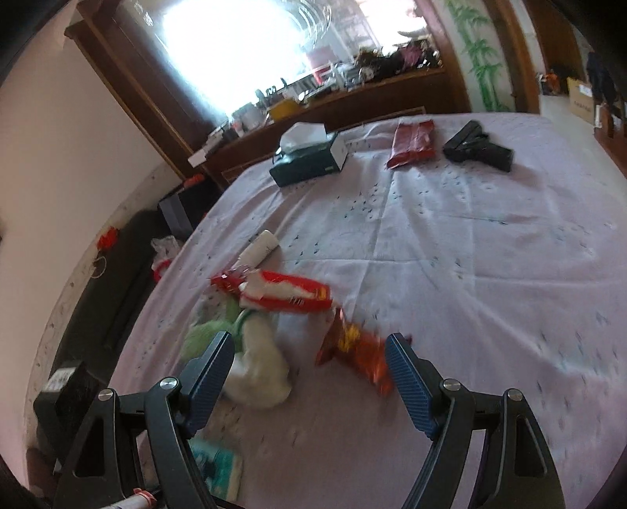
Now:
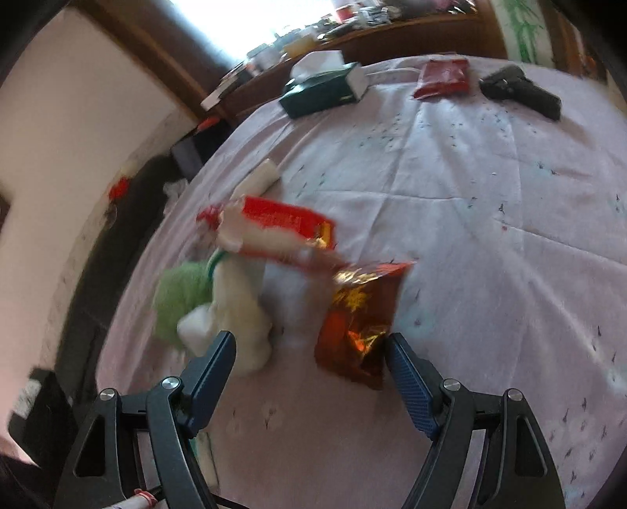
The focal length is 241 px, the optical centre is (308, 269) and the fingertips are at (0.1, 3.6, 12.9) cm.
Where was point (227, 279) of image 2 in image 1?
[255, 333]
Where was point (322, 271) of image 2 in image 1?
[323, 324]
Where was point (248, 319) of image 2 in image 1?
[275, 362]
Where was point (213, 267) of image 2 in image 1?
[241, 324]
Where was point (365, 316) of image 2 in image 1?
[363, 350]
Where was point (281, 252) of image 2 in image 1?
[291, 310]
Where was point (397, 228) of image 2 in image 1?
[379, 287]
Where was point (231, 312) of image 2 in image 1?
[261, 358]
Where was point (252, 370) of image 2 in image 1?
[278, 403]
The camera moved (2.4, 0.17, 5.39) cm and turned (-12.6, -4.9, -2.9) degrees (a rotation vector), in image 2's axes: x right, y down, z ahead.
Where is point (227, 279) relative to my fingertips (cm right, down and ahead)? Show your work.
Same point in image 1: (255, 333)
Lens distortion: small
Without the rotation = (255, 333) rotated by (12.6, 4.9, 2.9) degrees = (276, 276)
Shift in x = 276 - 227 = 49 px
Pixels from centre = 276 - 308 = -32 px
Depth = (focal length × move right - pixels from centre × move ahead) / shift = (241 × 2.4 - (-32) × 5.39) / 49 = (578.4 - (-172.48)) / 49 = 750.88 / 49 = 15.3 cm
Right of the camera ≈ -5.3 cm
Down from the camera ≈ 0.6 cm
From the fingertips = (right, down, depth) - fingertips = (-5.3, 0.6, 15.3) - (0.1, 3.6, 12.9) = (-5.4, -3.0, 2.4) cm
If I closed now, would that point be between the fingertips? no
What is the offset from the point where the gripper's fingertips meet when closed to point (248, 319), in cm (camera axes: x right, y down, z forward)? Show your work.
Same point in image 1: (275, 362)
Lens distortion: small
Without the rotation = (275, 362) rotated by (12.6, 4.9, 2.9) degrees = (294, 303)
Shift in x = 294 - 248 = 46 px
Pixels from centre = 294 - 308 = -14 px
Depth = (focal length × move right - pixels from centre × move ahead) / shift = (241 × 2.4 - (-14) × 5.39) / 46 = (578.4 - (-75.46)) / 46 = 653.86 / 46 = 14.2 cm
Right of the camera ≈ -3.7 cm
Down from the camera ≈ 3.0 cm
From the fingertips = (right, down, depth) - fingertips = (-3.7, 3.0, 14.2) - (0.1, 3.6, 12.9) = (-3.8, -0.6, 1.3) cm
If I closed now, would that point be between the fingertips? maybe
